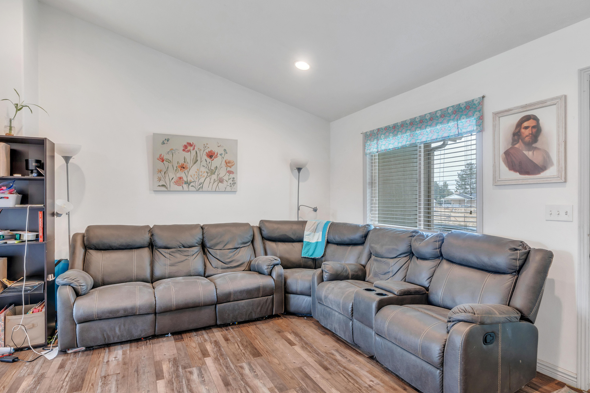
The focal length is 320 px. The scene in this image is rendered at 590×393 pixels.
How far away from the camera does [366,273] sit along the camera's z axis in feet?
10.8

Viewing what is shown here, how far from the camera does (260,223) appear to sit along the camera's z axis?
4067 mm

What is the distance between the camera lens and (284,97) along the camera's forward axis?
14.6 feet

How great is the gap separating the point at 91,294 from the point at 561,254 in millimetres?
3696

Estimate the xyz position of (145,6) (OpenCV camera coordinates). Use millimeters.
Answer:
(-1411, -1784, 3063)

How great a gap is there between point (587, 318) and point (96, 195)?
4.49 meters

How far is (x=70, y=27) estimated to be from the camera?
3501 millimetres

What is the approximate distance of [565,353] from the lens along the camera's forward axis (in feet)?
7.11

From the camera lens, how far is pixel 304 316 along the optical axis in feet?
11.2

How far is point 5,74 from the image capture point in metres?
2.85

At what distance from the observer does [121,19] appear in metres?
3.37

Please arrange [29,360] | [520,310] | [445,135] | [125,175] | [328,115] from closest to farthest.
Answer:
[520,310] < [29,360] < [445,135] < [125,175] < [328,115]

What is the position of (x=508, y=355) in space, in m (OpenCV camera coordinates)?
(1.29, 0.96, 1.87)

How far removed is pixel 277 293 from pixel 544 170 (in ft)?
8.42

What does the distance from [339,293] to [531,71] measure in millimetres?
2315

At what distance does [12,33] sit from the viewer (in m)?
2.88

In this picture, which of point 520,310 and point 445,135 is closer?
point 520,310

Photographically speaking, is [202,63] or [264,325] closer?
[264,325]

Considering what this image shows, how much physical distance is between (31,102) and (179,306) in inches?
97.5

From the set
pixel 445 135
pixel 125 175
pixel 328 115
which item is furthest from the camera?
pixel 328 115

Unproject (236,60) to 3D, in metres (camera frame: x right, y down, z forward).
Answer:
(-0.67, -1.55, 3.70)

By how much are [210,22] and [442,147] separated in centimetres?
255

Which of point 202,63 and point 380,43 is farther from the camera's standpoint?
point 202,63
